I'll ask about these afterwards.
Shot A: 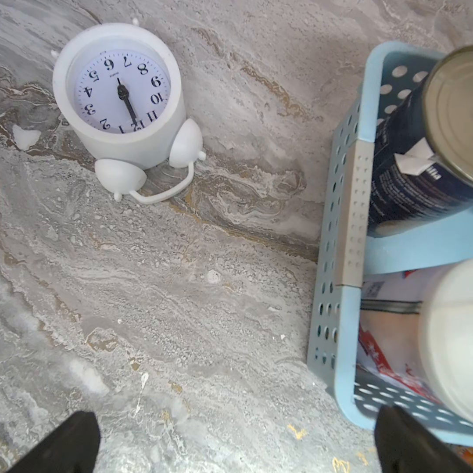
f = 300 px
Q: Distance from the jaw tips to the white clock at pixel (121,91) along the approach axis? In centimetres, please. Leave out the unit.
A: 17.2
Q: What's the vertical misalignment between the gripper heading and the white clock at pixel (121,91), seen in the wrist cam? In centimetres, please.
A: up: 8.8
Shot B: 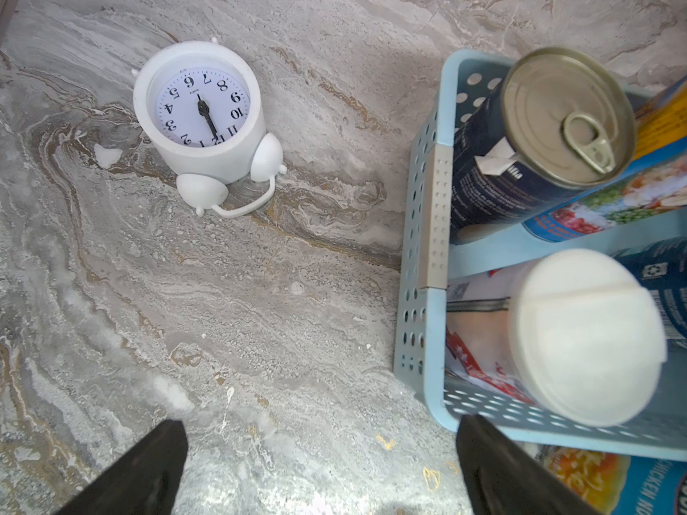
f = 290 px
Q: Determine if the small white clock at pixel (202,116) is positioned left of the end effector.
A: yes
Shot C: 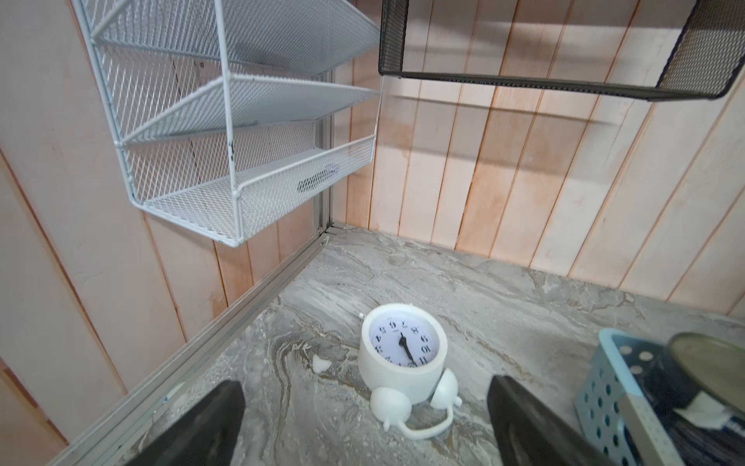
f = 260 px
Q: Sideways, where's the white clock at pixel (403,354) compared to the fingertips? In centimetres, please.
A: right: 3.6
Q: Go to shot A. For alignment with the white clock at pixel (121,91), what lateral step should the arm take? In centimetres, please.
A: left: 8.1
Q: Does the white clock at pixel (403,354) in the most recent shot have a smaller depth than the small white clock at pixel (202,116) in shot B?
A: no
